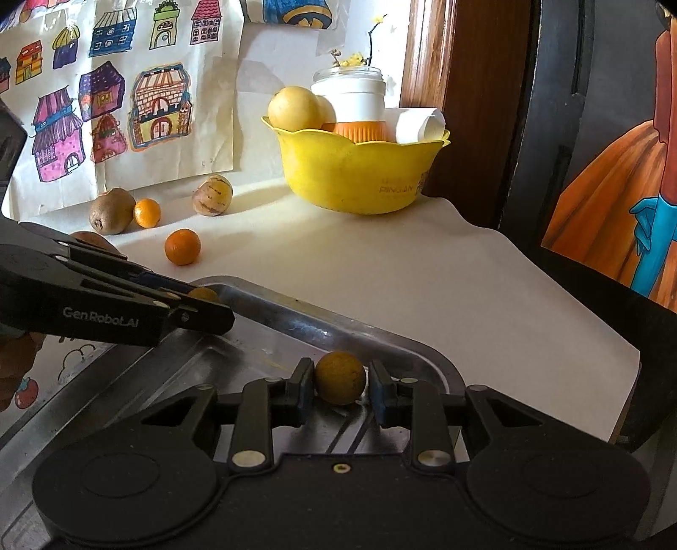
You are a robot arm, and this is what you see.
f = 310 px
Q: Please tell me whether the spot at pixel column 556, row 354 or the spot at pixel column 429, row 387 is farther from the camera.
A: spot at pixel column 556, row 354
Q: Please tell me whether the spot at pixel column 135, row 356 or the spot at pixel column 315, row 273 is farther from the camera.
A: spot at pixel column 315, row 273
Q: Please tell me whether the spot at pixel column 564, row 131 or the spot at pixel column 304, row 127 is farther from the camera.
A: spot at pixel column 564, row 131
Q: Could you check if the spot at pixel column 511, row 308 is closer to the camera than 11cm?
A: No
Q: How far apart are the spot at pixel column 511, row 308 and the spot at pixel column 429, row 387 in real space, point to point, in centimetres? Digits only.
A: 19.0
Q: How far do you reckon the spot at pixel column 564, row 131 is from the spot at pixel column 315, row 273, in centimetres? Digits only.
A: 51.5
